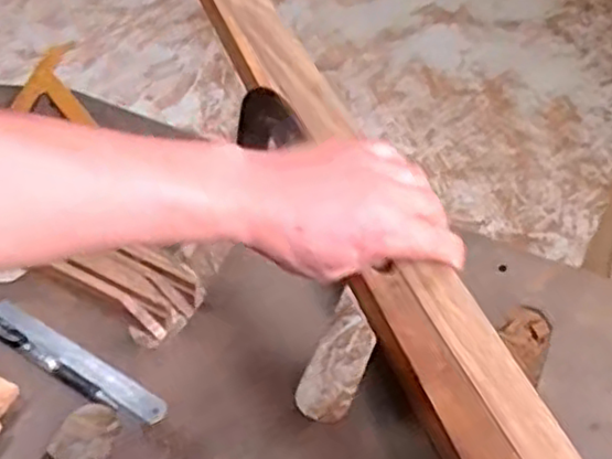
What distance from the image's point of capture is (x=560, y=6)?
2.155 m

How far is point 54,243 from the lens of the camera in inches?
14.59

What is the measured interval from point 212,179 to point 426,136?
1526 millimetres

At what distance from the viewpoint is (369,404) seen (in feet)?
1.936

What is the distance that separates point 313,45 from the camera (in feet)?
6.422

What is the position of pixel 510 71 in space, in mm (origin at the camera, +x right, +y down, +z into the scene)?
(543, -422, 2061)

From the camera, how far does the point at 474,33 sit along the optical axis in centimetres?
210.7

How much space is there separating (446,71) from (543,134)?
0.969 ft

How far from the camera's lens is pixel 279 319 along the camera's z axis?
0.625 meters

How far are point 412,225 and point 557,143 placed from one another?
5.074 feet

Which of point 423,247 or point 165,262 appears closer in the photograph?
point 423,247

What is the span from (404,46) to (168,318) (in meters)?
1.537

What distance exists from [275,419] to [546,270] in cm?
27.5

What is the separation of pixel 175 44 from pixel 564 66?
40.47 inches

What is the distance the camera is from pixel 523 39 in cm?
212.5

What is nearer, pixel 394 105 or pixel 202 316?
pixel 202 316

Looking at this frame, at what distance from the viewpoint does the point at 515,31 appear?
2151 mm

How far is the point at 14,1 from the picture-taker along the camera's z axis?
81.80 inches

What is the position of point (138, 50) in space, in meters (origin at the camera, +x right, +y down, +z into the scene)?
(-0.445, -0.476, 2.004)

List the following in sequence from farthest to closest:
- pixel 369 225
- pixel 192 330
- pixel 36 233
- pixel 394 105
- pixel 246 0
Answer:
pixel 394 105, pixel 192 330, pixel 246 0, pixel 369 225, pixel 36 233

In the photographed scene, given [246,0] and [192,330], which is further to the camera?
[192,330]

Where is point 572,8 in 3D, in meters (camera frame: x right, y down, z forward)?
(0.733, -0.608, 2.137)

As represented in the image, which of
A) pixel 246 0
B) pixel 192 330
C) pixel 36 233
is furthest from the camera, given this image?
pixel 192 330
